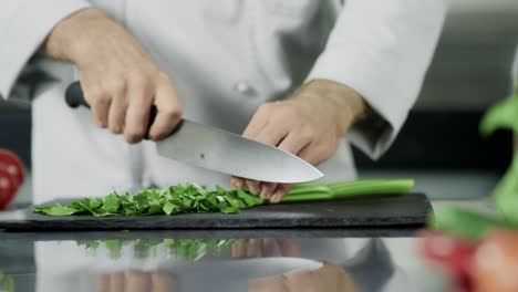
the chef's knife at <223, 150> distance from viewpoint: 177 cm.
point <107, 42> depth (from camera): 186 cm.
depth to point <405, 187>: 189 cm.
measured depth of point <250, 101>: 200 cm.
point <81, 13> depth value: 192 cm.
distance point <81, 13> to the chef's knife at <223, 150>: 30 cm.
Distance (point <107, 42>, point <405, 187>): 42 cm.
